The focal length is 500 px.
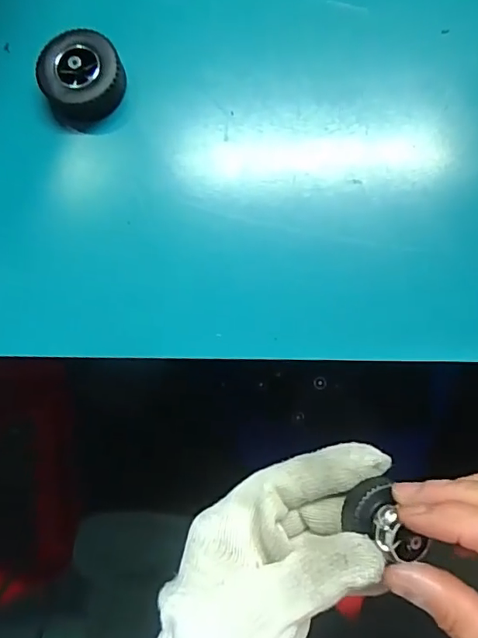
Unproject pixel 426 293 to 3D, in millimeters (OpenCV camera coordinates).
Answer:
(232, -31, 623)

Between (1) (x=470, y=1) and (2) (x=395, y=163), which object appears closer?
(1) (x=470, y=1)

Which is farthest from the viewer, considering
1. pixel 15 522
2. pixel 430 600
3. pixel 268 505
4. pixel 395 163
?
pixel 15 522

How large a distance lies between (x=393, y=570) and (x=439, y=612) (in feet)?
0.073

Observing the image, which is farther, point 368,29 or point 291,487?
point 368,29

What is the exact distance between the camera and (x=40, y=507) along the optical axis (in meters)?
0.670

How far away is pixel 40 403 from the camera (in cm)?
68.5

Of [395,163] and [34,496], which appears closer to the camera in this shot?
[395,163]

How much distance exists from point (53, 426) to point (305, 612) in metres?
0.566

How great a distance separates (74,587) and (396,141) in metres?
0.698

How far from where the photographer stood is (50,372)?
2.278 ft

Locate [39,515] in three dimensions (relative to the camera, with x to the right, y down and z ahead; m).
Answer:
(-0.265, 0.261, 0.667)

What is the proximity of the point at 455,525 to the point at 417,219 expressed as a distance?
0.456m

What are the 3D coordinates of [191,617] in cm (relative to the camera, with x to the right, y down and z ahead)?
(-2.1, 12.9, 21.7)

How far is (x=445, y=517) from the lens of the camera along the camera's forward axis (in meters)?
0.194

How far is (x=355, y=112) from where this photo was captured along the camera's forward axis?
515 millimetres

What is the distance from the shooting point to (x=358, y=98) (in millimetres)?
505

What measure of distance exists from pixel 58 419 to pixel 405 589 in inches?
23.24

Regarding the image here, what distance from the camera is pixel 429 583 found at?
0.205 m

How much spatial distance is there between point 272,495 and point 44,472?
540 mm

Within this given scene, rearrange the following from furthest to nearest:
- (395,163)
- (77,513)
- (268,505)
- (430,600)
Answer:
(77,513) → (395,163) → (268,505) → (430,600)

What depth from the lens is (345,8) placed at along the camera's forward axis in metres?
0.444

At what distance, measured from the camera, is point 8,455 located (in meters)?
0.642
